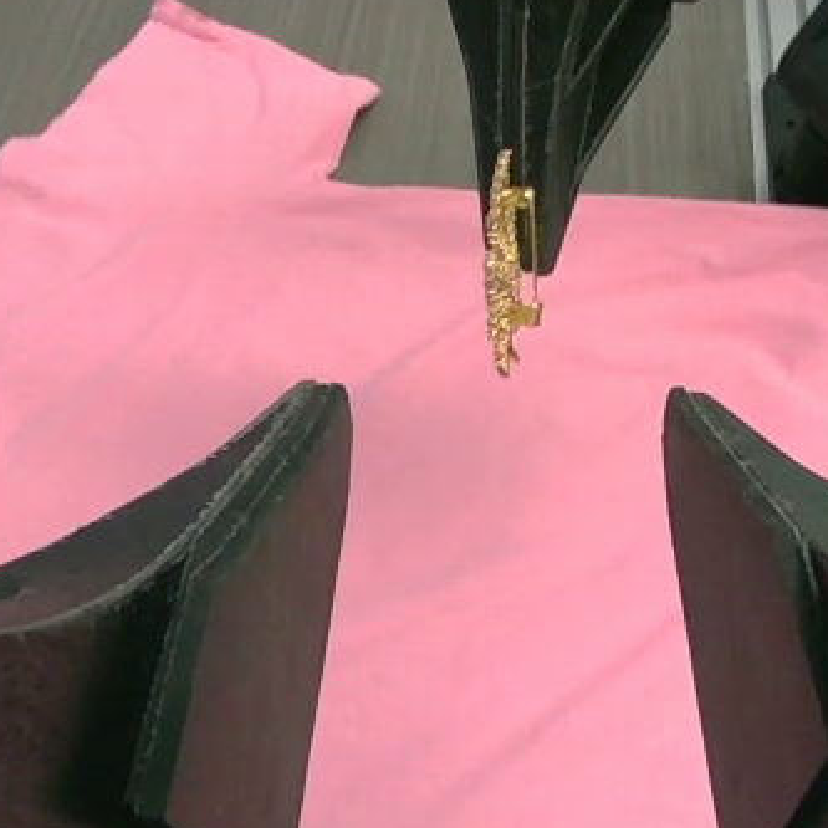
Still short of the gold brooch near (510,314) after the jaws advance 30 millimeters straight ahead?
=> Yes
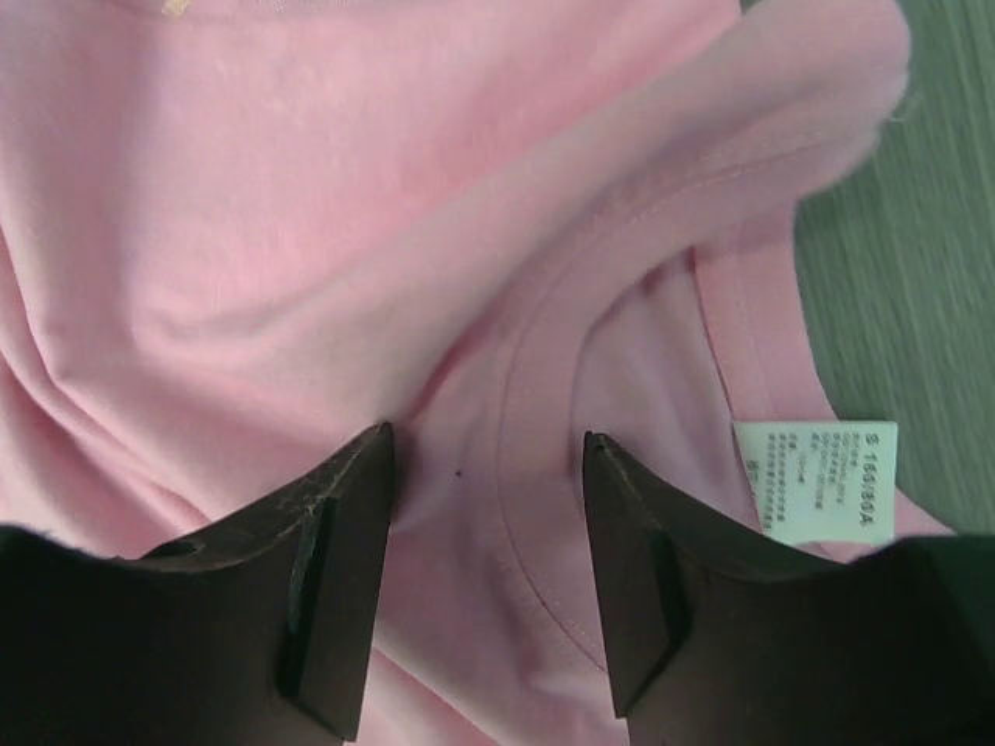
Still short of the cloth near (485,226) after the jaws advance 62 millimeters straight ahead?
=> No
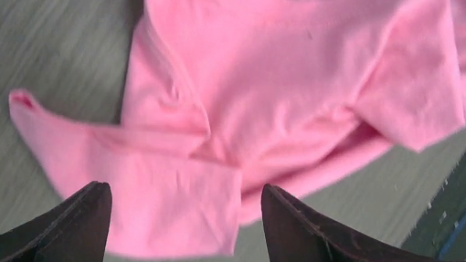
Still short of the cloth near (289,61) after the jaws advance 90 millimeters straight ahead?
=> Yes
